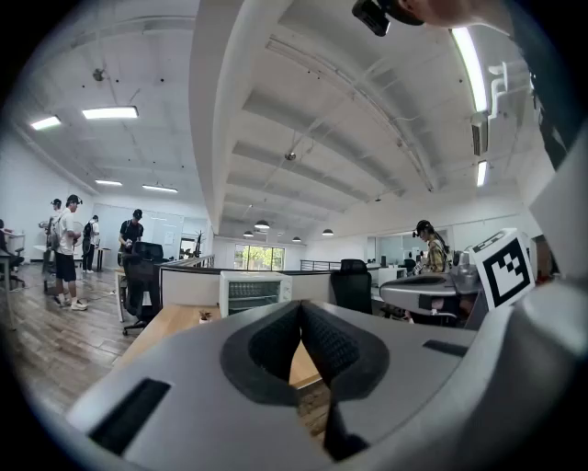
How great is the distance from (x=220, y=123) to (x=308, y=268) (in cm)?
557.1

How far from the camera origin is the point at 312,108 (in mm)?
1949

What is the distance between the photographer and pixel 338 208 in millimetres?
6243

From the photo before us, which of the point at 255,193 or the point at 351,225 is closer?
the point at 255,193

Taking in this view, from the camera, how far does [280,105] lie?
1.912 meters

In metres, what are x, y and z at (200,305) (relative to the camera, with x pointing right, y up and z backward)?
(-0.685, -0.513, -0.806)

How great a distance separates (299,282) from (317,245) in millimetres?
4988

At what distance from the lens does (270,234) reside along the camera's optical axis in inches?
235.91

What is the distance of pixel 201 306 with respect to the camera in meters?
0.793

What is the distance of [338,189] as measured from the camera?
15.008 ft

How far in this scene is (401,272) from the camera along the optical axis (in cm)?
160.4

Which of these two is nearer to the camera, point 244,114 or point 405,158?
point 244,114

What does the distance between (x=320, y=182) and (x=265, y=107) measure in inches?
107.54

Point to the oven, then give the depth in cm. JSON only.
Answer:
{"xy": [254, 292], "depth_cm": 96.8}

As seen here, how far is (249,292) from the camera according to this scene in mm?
950

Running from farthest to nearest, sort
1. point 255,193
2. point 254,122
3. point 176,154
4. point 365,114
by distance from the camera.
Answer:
point 255,193 > point 176,154 > point 254,122 > point 365,114

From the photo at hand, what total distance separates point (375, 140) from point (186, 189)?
5.885 m

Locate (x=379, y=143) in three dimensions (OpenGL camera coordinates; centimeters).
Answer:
(188.7, 205.4, -257.1)
